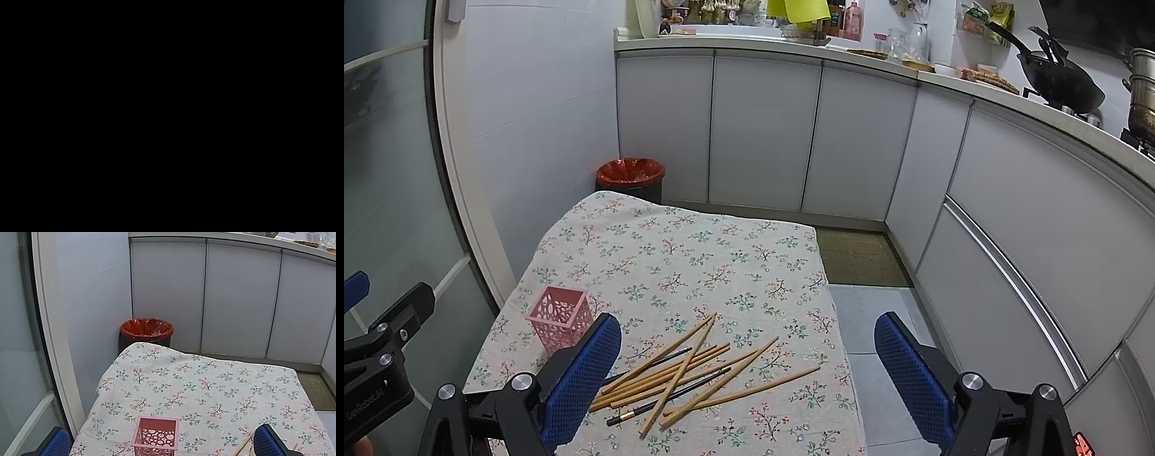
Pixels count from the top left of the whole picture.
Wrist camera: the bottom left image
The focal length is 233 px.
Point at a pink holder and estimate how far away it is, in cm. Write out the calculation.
Position in the image: (156, 452)
Endpoints: (131, 445), (177, 450)
Size in pixels = sqrt((177 - 131)^2 + (450 - 445)^2) = 46 px
True size: about 7.4 cm
Depth = focal length * true size / size in pixels = 233 * 7.4 / 46 = 37.5 cm
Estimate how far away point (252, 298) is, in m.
1.127
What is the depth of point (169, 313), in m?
1.254
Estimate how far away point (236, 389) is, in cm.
64.5
